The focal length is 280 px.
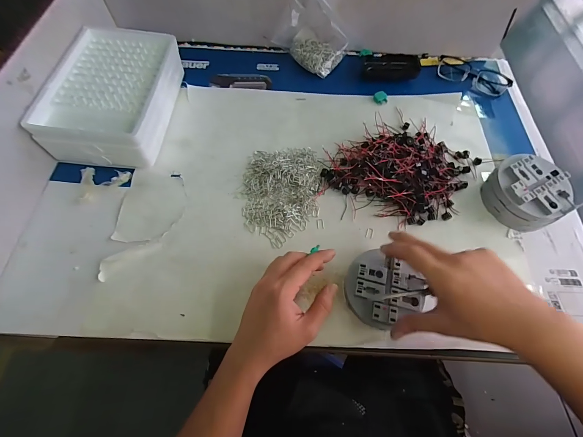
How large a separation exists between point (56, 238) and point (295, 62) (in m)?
0.537

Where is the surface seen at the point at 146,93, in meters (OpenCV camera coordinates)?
(-0.227, -0.196, 0.433)

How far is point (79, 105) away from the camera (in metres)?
0.414

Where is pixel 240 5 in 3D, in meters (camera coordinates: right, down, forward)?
(-0.099, -0.420, 0.543)

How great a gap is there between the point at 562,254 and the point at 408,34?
0.483m

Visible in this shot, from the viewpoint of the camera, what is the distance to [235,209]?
0.422 meters

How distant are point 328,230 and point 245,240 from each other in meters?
0.124

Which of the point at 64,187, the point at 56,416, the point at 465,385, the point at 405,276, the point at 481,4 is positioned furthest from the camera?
the point at 465,385

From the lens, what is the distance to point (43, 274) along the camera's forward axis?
16.13 inches

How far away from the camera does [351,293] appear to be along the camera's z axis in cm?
36.1

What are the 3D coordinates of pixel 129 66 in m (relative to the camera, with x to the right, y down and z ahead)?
(-0.274, -0.257, 0.466)

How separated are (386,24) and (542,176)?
39.7 centimetres

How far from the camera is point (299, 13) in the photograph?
0.520 m

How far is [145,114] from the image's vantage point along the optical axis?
16.08 inches

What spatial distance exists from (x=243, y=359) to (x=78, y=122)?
39.8 centimetres

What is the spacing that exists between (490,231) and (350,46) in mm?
442

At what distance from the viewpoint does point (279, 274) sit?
312 millimetres

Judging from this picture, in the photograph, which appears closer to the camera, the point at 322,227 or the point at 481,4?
the point at 322,227

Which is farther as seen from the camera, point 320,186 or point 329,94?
point 329,94

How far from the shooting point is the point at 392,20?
0.542m

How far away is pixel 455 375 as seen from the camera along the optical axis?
39.02 inches

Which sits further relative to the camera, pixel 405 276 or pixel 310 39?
pixel 310 39

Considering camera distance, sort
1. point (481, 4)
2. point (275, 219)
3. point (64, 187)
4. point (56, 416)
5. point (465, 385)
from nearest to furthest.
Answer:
point (275, 219) < point (64, 187) < point (481, 4) < point (56, 416) < point (465, 385)
